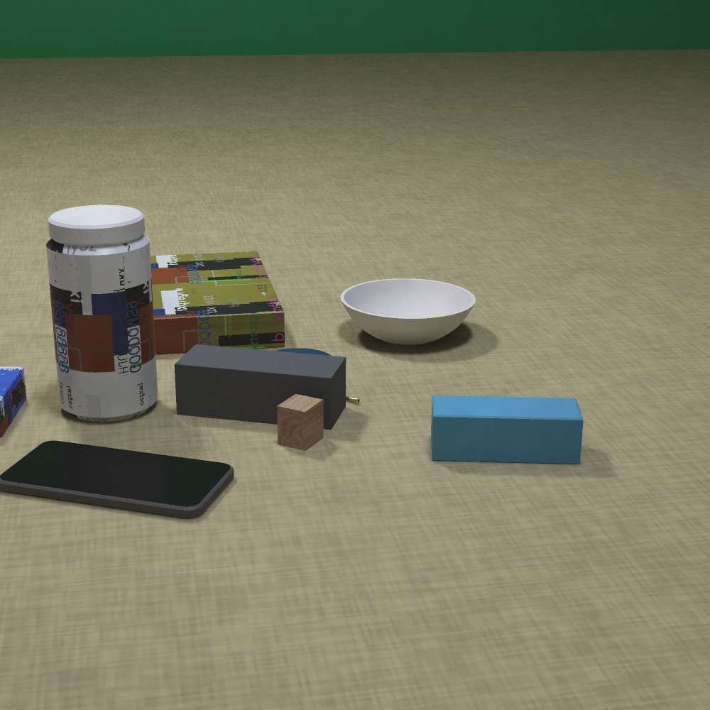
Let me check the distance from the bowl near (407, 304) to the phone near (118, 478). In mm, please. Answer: roughly 407 millimetres
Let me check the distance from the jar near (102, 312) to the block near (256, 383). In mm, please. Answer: roughly 120 millimetres
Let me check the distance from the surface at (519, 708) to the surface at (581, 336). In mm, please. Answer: roughly 547 millimetres
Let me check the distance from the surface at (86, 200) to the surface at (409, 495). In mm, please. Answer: roughly 930 millimetres
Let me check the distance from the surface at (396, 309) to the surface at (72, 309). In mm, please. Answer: roughly 348 millimetres
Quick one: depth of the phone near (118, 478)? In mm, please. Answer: roughly 759 millimetres
